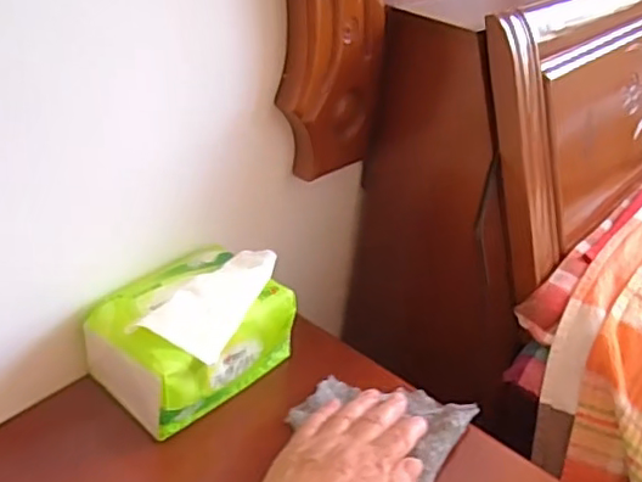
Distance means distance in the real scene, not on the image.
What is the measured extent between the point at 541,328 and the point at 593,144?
0.275 meters

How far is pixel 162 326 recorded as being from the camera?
48.2 cm

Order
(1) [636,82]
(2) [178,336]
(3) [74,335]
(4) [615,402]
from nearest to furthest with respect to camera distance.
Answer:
1. (2) [178,336]
2. (3) [74,335]
3. (4) [615,402]
4. (1) [636,82]

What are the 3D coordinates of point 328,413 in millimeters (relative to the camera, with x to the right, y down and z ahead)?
(6, 129, 523)

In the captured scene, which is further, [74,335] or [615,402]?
[615,402]

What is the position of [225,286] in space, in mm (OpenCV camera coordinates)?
(-71, 34, 523)

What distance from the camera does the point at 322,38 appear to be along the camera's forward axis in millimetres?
565

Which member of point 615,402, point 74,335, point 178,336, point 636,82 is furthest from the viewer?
point 636,82

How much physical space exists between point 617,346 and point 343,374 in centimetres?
24.1

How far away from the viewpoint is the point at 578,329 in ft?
2.024

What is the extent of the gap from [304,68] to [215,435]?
0.301 metres

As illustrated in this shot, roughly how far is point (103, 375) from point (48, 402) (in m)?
0.043

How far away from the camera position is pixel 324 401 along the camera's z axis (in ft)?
1.764

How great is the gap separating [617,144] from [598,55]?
4.60 inches

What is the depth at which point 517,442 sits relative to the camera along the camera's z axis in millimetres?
717

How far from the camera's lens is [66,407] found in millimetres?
518

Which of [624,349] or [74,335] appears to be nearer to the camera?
[74,335]

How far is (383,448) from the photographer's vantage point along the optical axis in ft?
1.555

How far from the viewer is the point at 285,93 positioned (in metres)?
0.582

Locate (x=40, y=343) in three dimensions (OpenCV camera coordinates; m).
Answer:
(-0.204, 0.075, 0.512)

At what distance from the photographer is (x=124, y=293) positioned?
519 mm

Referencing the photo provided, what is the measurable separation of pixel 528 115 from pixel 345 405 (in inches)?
11.85

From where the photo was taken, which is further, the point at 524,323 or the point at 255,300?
the point at 524,323
